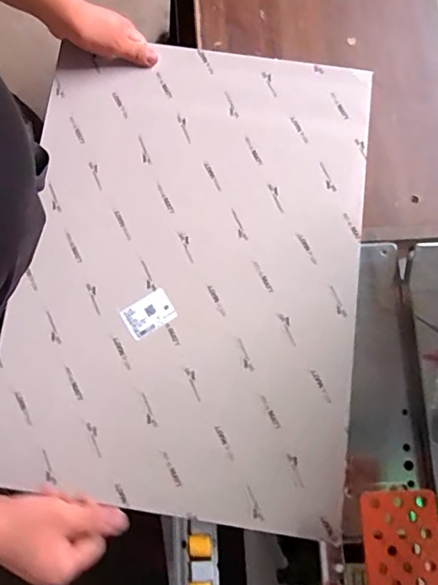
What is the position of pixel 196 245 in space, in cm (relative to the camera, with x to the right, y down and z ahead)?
(-3.1, -6.3, 63.2)

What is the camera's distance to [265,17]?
2.288 ft

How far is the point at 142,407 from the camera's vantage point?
0.611 metres

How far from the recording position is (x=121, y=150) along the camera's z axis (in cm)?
63.1

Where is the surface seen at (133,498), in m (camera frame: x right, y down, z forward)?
(-0.103, 0.231, 0.603)

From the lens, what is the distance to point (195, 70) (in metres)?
0.650

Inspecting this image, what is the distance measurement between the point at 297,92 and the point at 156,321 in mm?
359

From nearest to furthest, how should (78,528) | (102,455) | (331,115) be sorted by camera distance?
(78,528), (102,455), (331,115)

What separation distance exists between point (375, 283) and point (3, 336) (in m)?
0.482

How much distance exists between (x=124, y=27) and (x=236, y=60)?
159 millimetres

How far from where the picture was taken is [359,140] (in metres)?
0.667

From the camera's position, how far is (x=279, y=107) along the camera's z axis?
0.661 metres

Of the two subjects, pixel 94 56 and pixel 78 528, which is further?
pixel 94 56

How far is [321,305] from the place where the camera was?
0.645 m

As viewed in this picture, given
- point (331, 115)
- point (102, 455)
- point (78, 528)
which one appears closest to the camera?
point (78, 528)

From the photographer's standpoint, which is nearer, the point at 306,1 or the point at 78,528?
the point at 78,528

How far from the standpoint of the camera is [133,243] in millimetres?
624

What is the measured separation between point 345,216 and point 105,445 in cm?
40.7

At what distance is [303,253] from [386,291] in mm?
129

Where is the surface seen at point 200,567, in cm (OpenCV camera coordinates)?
(-2.8, 31.5, 63.5)

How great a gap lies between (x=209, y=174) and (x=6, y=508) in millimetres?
439

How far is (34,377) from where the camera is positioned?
597 millimetres

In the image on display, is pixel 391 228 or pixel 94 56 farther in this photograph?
pixel 391 228
